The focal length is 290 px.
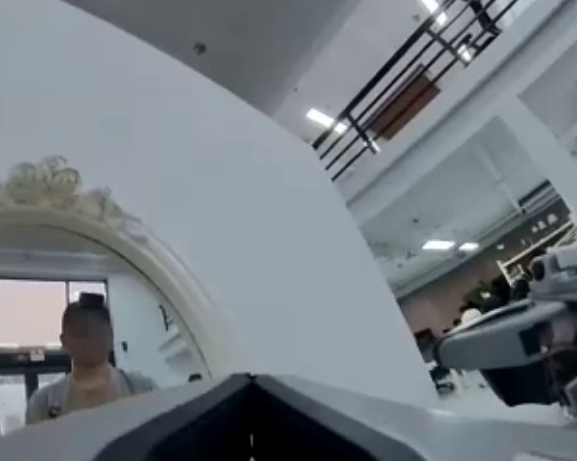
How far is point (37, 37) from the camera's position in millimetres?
542

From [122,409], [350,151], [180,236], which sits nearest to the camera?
[122,409]

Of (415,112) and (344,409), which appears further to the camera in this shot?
(415,112)

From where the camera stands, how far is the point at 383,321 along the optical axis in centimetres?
81.5

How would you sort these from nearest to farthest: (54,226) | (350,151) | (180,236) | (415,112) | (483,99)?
(54,226) → (180,236) → (483,99) → (415,112) → (350,151)

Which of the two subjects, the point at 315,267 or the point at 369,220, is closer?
the point at 315,267

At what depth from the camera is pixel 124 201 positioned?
0.473 metres

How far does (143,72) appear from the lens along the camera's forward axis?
0.764 m

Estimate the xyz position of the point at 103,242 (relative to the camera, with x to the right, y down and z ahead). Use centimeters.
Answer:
(-27.5, 1.7, 38.2)

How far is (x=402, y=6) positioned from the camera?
4.023 metres

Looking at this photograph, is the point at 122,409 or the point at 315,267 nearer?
the point at 122,409

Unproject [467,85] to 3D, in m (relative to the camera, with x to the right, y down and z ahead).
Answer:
(1.571, -1.240, 2.208)

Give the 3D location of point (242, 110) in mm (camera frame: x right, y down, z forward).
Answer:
(-168, -452, 1039)

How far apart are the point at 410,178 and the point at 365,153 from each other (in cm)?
73.4

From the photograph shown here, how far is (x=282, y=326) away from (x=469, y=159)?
3.145m

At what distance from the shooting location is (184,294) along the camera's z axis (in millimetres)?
412

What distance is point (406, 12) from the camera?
4.126m

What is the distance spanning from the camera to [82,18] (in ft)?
2.397

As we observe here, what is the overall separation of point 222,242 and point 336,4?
444.1cm

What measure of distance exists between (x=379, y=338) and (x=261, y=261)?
0.398 meters

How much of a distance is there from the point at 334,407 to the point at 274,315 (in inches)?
19.09

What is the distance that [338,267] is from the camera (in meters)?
0.815

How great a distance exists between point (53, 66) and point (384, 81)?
11.724ft
